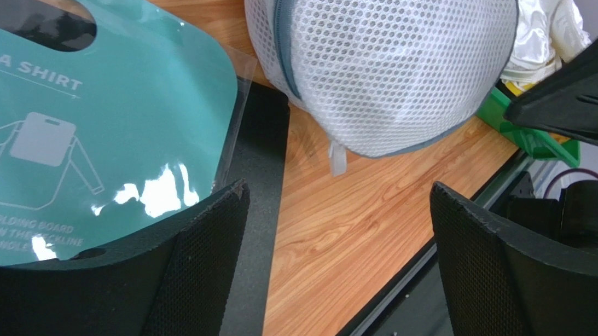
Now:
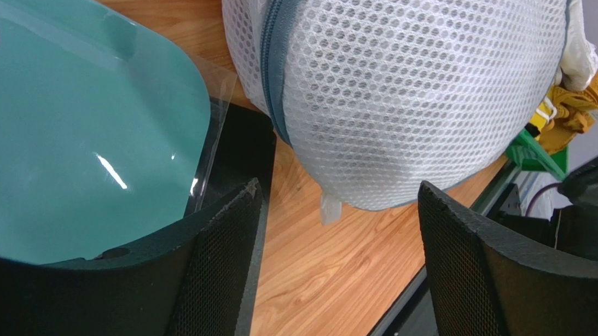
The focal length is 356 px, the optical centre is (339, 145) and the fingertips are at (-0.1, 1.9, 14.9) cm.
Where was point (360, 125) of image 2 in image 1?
[348, 75]
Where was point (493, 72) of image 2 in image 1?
[450, 33]
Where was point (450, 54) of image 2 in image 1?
[410, 19]
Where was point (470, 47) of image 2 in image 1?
[426, 13]
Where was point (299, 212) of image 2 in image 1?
[313, 174]
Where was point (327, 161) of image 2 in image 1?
[327, 106]
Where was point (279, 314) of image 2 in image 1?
[297, 258]
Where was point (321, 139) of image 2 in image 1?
[321, 88]
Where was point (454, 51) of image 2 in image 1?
[414, 16]
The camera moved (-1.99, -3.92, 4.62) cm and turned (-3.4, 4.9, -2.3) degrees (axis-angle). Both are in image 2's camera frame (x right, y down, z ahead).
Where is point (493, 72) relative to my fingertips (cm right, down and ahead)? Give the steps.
Match in image 1: (450, 33)
Lens distortion: small
Without the rotation = (450, 33) rotated by (3.4, -4.9, 2.3) degrees = (424, 16)
Shift in x = 424 − 493 = -69 px
Pixels from centre = 424 − 339 = 85 px
Depth = (focal length × move right − pixels from centre × move ahead) ÷ shift = (356 × (-1.99) − 85 × 4.62) ÷ (-69) = (-708.44 − 392.7) ÷ (-69) = -1101.14 ÷ (-69) = 16.0 cm
Right of the camera = (x − centre x) × depth ÷ focal length = (493 − 339) × 16.0 ÷ 356 = 6.9 cm
Down from the camera = (y − centre y) × depth ÷ focal length = (72 − 145) × 16.0 ÷ 356 = -3.3 cm
From the fingertips = (right, down, depth) − fingertips = (6.9, -3.3, 16.0) − (-0.1, 1.9, 14.9) = (7.0, -5.2, 1.1) cm
Is that point where the fingertips would close? no
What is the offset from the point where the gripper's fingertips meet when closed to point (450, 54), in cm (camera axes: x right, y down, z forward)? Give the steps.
Match in image 1: (410, 19)
Lens distortion: small
Without the rotation = (410, 19) rotated by (3.4, -4.9, 2.3) degrees = (385, -1)
Shift in x = 385 − 450 = -65 px
Pixels from centre = 385 − 339 = 46 px
Depth = (focal length × move right − pixels from centre × move ahead) ÷ shift = (356 × (-1.99) − 46 × 4.62) ÷ (-65) = (-708.44 − 212.52) ÷ (-65) = -920.96 ÷ (-65) = 14.2 cm
Right of the camera = (x − centre x) × depth ÷ focal length = (450 − 339) × 14.2 ÷ 356 = 4.4 cm
Down from the camera = (y − centre y) × depth ÷ focal length = (54 − 145) × 14.2 ÷ 356 = -3.6 cm
From the fingertips = (right, down, depth) − fingertips = (4.4, -3.6, 14.2) − (-0.1, 1.9, 14.9) = (4.5, -5.5, -0.7) cm
Is that point where the fingertips would close? no
